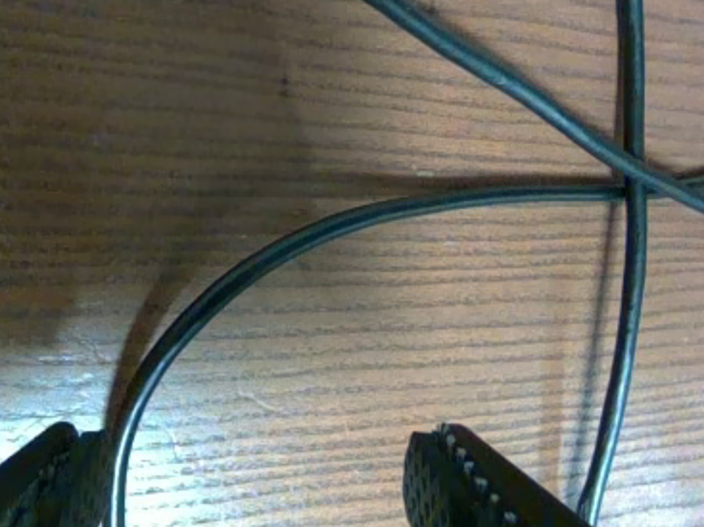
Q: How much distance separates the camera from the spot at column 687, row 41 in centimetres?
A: 17.7 centimeters
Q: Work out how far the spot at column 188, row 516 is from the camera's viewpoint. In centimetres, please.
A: 13.0 centimeters
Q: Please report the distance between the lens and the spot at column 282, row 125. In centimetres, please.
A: 12.5 centimeters
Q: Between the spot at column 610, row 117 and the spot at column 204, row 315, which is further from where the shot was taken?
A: The spot at column 610, row 117
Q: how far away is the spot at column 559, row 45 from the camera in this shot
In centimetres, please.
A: 15.6 centimeters
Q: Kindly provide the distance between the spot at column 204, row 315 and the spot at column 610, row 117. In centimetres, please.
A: 11.5 centimeters
